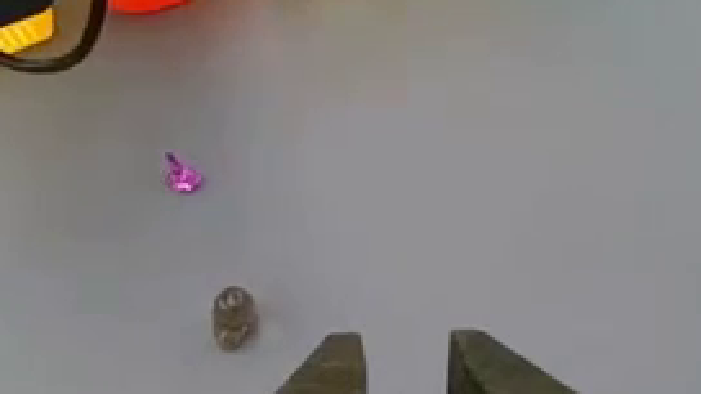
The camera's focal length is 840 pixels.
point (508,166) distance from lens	375 millimeters
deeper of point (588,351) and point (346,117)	point (346,117)
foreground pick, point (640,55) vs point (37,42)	point (640,55)
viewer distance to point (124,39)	515 millimeters
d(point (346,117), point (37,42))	235 millimeters
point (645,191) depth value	349 millimeters
